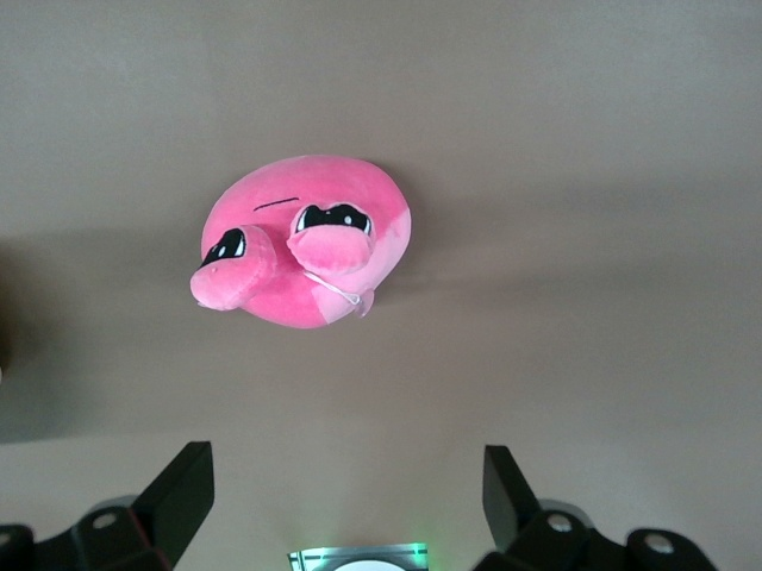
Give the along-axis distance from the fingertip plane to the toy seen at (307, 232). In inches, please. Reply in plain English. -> Projected onto the approach axis, the distance from the fingertips to the toy seen at (307, 232) comes to 5.3 inches.
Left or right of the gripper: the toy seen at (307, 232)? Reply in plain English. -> Compared with the jaws, the toy seen at (307, 232) is off to the left.
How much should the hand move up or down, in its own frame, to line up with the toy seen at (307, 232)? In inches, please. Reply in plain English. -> The up/down offset of the toy seen at (307, 232) from the tool axis, in the tool frame, is 3.1 inches up.
